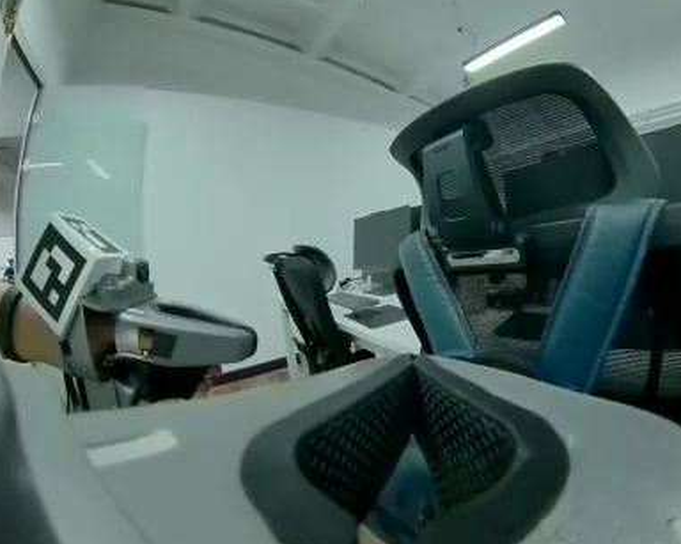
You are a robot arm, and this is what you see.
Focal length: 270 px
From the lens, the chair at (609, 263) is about 5.6 in away.
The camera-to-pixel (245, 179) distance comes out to 87.9 in.
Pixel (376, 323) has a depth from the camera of 35.1 in.
